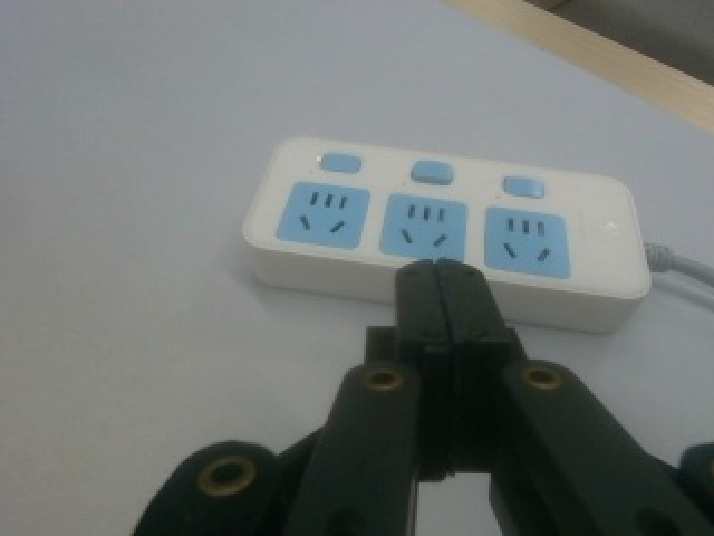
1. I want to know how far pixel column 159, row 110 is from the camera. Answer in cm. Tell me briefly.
The camera is separated from pixel column 159, row 110 by 29.8 cm.
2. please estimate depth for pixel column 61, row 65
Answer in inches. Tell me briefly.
Pixel column 61, row 65 sits 12.8 in from the camera.
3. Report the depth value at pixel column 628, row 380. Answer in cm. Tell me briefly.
From the viewpoint of this photo, pixel column 628, row 380 is 19.0 cm away.
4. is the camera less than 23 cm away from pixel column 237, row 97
No.
